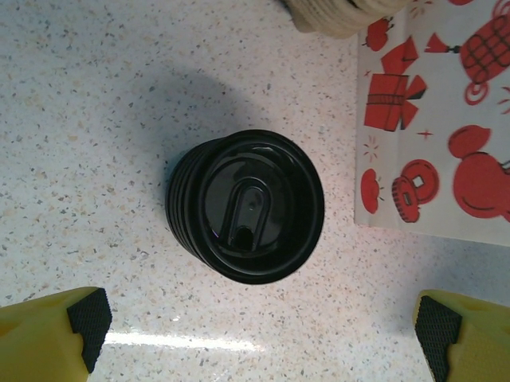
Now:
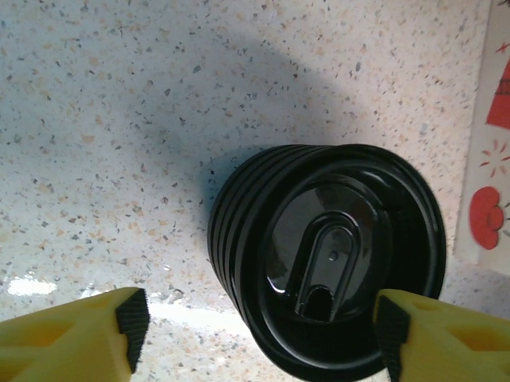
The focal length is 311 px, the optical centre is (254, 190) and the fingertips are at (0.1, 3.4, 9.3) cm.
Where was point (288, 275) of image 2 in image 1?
[222, 222]
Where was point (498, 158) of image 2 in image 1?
[372, 148]
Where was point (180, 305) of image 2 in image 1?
[146, 264]
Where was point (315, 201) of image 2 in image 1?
[236, 171]
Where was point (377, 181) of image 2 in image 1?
[276, 156]
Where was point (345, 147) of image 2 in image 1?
[250, 132]
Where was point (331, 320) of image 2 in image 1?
[253, 250]
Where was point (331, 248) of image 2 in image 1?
[250, 201]
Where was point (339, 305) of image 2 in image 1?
[258, 239]
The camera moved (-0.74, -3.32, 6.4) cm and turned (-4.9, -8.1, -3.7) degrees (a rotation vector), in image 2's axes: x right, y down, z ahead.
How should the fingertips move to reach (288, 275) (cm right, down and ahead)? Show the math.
Same point in image 1: (222, 222)
Lens distortion: small
With the camera's turn undone = (222, 222) rotated by (4.9, 8.1, 3.7) degrees = (265, 194)
Disparity in y = 194 − 275 = -81 px
Pixels from centre = 194 − 190 = 4 px
Depth = (focal length × move down − pixels from centre × move ahead) ÷ disparity = (311 × (-3.32) − 4 × 6.4) ÷ (-81) = (-1032.52 − 25.6) ÷ (-81) = -1058.12 ÷ (-81) = 13.1 cm
Right of the camera = (x − centre x) × depth ÷ focal length = (288 − 254) × 13.1 ÷ 311 = 1.4 cm
Down from the camera = (y − centre y) × depth ÷ focal length = (275 − 190) × 13.1 ÷ 311 = 3.6 cm
From the fingertips = (right, down, depth) − fingertips = (1.4, 3.6, 13.1) − (0.1, 3.4, 9.3) = (1.3, 0.2, 3.8) cm
Is that point where the fingertips would close? no
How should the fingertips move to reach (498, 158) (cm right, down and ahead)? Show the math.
Same point in image 1: (372, 148)
Lens distortion: small
With the camera's turn undone = (372, 148) rotated by (4.9, 8.1, 3.7) degrees = (431, 127)
Disparity in x = 431 − 498 = -67 px
Pixels from centre = 431 − 254 = 177 px
Depth = (focal length × move right − pixels from centre × move ahead) ÷ disparity = (311 × (-0.74) − 177 × 6.4) ÷ (-67) = (-230.14 − 1132.8) ÷ (-67) = -1362.94 ÷ (-67) = 20.3 cm
Right of the camera ≈ 16.1 cm
Down from the camera ≈ -2.1 cm
From the fingertips = (right, down, depth) − fingertips = (16.1, -2.1, 20.3) − (0.1, 3.4, 9.3) = (16.0, -5.5, 11.0) cm
Is that point where the fingertips would close? no
